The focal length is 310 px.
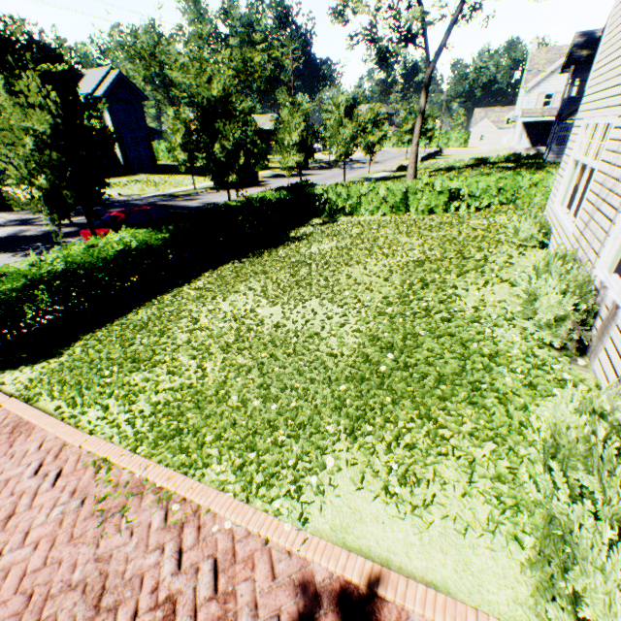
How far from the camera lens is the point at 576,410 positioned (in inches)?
113

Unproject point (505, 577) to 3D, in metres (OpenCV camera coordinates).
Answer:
(1.55, 2.13, 2.48)

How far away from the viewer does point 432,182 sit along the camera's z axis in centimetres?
1379

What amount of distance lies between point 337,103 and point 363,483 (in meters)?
28.8

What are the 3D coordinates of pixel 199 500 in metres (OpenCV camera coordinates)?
(-1.20, 2.05, 3.35)

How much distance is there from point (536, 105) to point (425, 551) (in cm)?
5407

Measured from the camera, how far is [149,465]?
384cm

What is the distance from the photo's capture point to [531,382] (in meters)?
3.62

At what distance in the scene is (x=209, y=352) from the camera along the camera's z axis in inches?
235

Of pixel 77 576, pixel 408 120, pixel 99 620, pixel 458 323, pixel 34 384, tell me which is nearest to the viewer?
pixel 99 620

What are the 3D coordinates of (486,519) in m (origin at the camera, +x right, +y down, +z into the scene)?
(1.60, 1.90, 2.81)

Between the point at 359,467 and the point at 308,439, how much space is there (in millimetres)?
674

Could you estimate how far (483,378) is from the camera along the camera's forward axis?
3.65 metres

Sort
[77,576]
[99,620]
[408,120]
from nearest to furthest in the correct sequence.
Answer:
[99,620] → [77,576] → [408,120]

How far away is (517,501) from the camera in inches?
110

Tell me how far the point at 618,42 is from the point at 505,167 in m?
22.2

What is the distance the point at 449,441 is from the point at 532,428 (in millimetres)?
879

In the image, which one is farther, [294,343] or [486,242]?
[486,242]

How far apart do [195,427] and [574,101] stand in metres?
35.3

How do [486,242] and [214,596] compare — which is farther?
[486,242]

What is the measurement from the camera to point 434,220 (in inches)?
502

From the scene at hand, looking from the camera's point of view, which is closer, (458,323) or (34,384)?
(458,323)

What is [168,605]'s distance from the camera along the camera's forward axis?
8.59ft
